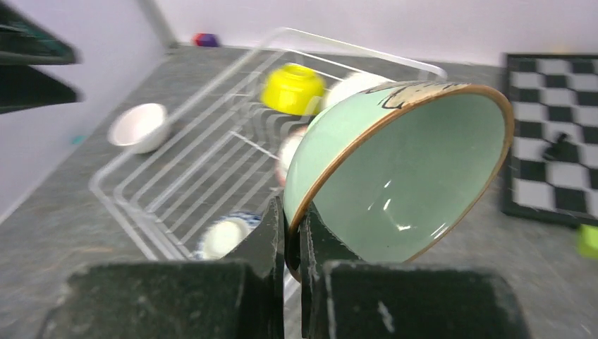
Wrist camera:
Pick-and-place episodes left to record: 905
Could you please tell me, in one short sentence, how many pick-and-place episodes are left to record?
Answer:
There are 905 pick-and-place episodes left to record.
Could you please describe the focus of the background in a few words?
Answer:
Soft and slightly blurry.
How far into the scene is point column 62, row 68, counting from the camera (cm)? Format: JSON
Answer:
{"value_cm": 68.4}
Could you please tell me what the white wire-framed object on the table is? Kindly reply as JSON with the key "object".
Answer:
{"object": "dish rack"}
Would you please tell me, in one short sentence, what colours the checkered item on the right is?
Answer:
The checkered item is black and white.
